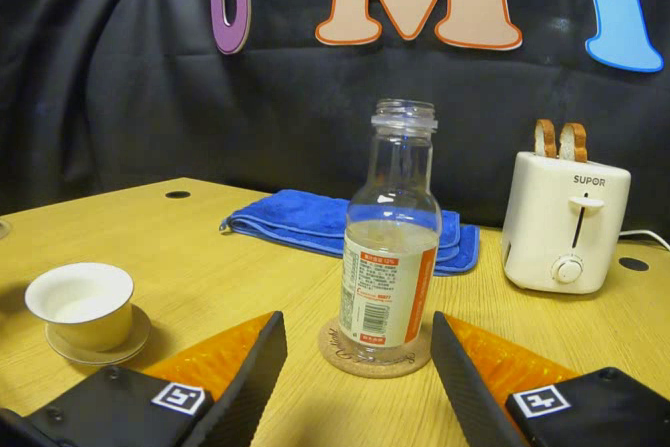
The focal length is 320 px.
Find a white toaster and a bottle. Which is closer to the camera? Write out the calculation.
White toaster: pixel (568, 218), depth ≈ 27.6 cm
Bottle: pixel (388, 253), depth ≈ 17.1 cm
Comparison: 17.1 < 27.6
Answer: bottle
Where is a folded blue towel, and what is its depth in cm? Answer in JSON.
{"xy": [318, 218], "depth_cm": 47.7}
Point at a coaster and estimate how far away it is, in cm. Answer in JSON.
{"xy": [336, 350], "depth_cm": 20.3}
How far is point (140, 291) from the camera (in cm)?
24.3
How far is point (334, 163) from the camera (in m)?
0.610
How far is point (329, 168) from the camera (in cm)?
61.6
